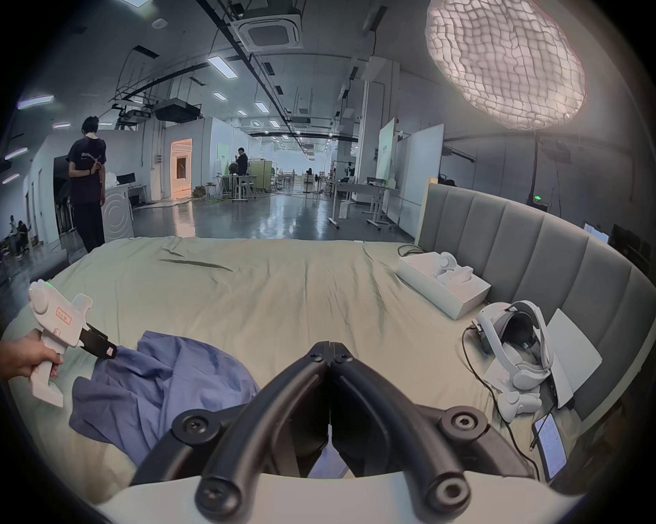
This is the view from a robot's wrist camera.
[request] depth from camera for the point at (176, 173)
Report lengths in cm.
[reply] ~533.9 cm
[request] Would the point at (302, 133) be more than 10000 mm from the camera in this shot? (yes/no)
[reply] no
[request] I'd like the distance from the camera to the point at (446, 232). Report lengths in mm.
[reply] ~755 mm
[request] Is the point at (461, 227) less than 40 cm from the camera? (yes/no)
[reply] no
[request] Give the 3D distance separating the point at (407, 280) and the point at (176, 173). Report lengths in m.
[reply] ~8.313 m
